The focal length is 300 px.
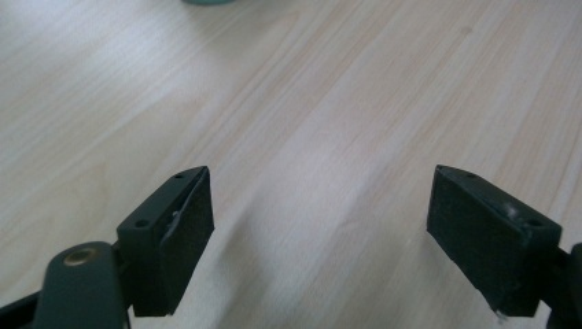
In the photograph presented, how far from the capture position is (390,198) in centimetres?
12.4

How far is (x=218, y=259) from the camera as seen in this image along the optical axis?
11.9 cm

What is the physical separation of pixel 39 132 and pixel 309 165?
0.461 ft

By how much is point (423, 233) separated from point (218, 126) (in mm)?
102

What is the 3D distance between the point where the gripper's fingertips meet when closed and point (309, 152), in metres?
0.026

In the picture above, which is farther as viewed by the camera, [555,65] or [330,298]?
[555,65]

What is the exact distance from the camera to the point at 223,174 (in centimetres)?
13.4

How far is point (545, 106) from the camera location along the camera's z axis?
5.33 inches

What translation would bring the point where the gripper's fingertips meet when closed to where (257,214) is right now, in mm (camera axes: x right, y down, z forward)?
(-24, 14, 12)

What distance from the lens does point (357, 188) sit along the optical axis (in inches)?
4.99

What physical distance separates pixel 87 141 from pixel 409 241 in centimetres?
15.7

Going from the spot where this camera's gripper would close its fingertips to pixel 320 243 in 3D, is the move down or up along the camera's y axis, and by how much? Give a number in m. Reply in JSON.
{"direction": "down", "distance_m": 0.024}

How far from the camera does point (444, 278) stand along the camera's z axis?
108 millimetres

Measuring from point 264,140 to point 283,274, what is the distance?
2.38 inches

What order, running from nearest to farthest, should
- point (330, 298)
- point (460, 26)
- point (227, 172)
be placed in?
point (330, 298)
point (227, 172)
point (460, 26)

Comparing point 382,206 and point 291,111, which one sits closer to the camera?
point 382,206

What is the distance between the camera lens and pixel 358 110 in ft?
0.470

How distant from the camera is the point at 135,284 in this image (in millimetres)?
66

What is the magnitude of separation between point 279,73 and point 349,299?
0.112 m

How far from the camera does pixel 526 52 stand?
0.150 meters

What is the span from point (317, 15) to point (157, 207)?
14.9 centimetres

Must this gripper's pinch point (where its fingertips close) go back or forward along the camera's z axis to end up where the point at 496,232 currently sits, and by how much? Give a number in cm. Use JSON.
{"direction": "back", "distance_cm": 4.5}

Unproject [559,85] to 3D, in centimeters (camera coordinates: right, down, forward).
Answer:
(12.7, -3.7, 14.0)

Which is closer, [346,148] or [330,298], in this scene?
[330,298]

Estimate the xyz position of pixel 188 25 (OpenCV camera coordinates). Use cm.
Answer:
(-6.2, -8.4, 17.9)

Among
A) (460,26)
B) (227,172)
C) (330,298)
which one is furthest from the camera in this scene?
(460,26)

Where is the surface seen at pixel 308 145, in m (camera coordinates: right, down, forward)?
(0.008, -0.009, 0.137)
